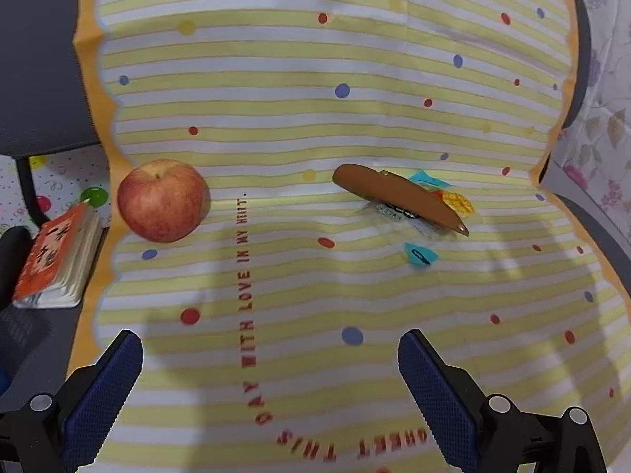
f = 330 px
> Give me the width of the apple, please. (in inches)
Approximately 3.0 inches.
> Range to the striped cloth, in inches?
Somewhere near 9.3 inches.
